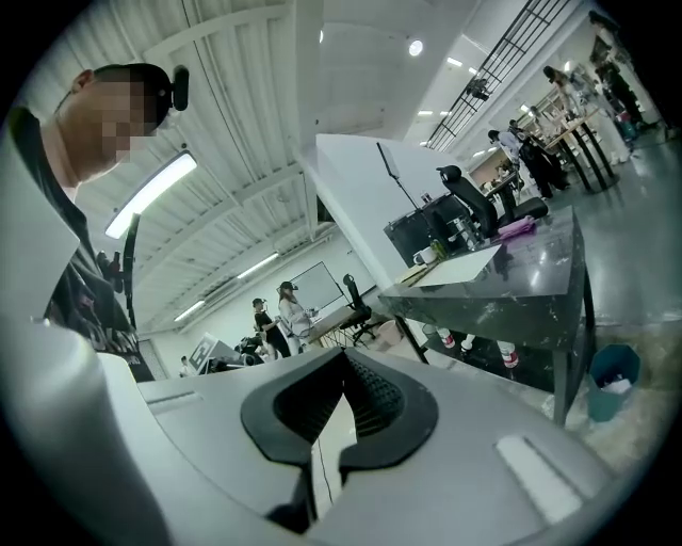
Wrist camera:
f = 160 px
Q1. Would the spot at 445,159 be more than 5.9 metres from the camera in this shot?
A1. No

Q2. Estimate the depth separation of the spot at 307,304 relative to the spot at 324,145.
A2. ~0.85 metres

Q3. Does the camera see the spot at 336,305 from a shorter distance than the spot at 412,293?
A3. No

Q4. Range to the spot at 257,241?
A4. ~3.43 metres

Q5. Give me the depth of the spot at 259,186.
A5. ~1.96 metres

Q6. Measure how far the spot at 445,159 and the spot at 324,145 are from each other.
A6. ~3.04 metres

